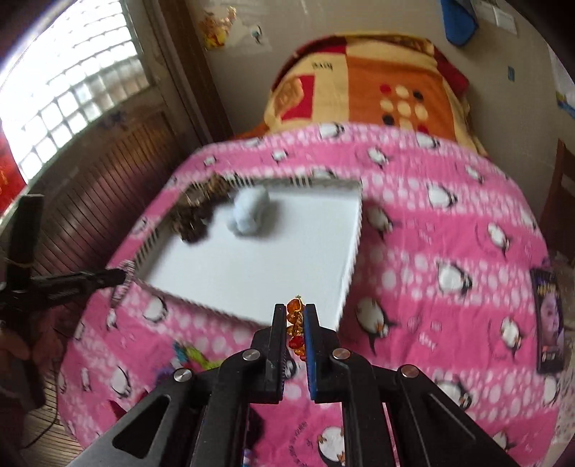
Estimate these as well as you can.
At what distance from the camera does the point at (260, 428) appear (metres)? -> 0.165m
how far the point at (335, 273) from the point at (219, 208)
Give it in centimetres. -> 24.0cm
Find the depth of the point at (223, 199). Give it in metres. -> 0.381m
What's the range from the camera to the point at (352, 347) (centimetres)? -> 20.1cm
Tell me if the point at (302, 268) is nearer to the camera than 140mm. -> No
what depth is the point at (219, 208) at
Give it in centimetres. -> 37.6cm
